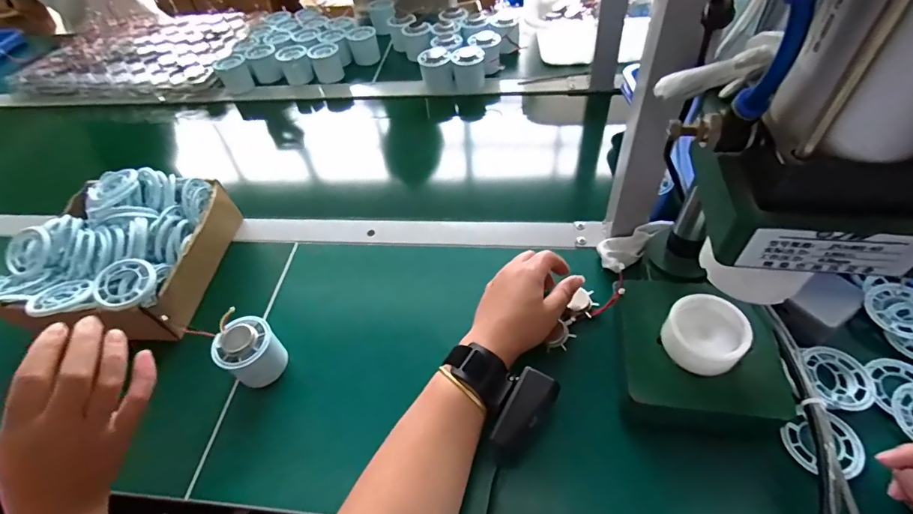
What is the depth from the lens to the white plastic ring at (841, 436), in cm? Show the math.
Edges: (784, 445), (863, 445)
Actual size across the line of sight ~ 6.4 cm
Size in pixels = 863 - 784 = 79 px
Focal length ~ 440 px
Depth = focal length * actual size / size in pixels = 440 * 6.4 / 79 = 35.6 cm
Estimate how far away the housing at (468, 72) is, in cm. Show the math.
Edges: (468, 45), (468, 93)
Actual size across the line of sight ~ 8.1 cm
Size in pixels = 93 - 45 = 48 px
Depth = focal length * actual size / size in pixels = 440 * 8.1 / 48 = 74.2 cm
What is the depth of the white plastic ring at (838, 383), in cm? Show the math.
Edges: (817, 346), (861, 411)
Actual size across the line of sight ~ 6.8 cm
Size in pixels = sqrt((861 - 817)**2 + (411 - 346)**2) = 78 px
Depth = focal length * actual size / size in pixels = 440 * 6.8 / 78 = 38.4 cm
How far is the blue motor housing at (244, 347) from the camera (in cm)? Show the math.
Edges: (222, 323), (285, 369)
Actual size across the line of sight ~ 7.7 cm
Size in pixels = sqrt((285 - 222)**2 + (369 - 323)**2) = 78 px
Depth = focal length * actual size / size in pixels = 440 * 7.7 / 78 = 43.4 cm
